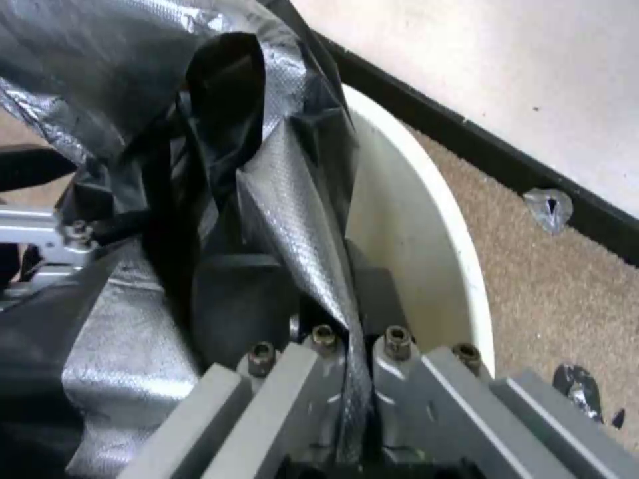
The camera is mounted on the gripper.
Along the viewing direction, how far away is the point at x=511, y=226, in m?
It's 0.450m away.

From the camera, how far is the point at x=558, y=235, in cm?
44.2cm from the camera.

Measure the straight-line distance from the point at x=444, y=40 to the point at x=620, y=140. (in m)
About 0.219m, straight-line.

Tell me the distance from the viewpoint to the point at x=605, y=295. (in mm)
The depth is 419mm.

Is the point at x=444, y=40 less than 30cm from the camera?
No.

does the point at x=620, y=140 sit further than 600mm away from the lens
No.

